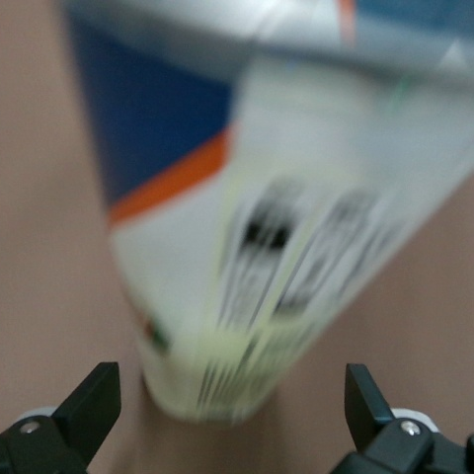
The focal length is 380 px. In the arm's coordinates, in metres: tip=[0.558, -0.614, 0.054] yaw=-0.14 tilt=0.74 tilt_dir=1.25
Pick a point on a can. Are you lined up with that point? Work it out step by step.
Can: at (282, 218)
Going straight down, the gripper lands at: (232, 385)
Gap right in the picture ≈ -0.001 m
Gap up in the picture ≈ 0.005 m
Picture right, in the arm's axes = (cos(yaw), sin(yaw)) = (cos(-0.14), sin(-0.14)) = (0.990, -0.140)
Picture up, in the arm's axes = (-sin(yaw), cos(yaw)) = (0.140, 0.990)
Move = gap right × picture right + gap up × picture up = -0.001 × (0.990, -0.140) + 0.005 × (0.140, 0.990) = (0.000, 0.005) m
Target = tip + move = (0.558, -0.614) + (0.000, 0.005) = (0.558, -0.609) m
Length of the move = √(0.000² + 0.005²) = 0.005 m
Lined up (within 0.02 m)? 0.005 < 0.02, so yes
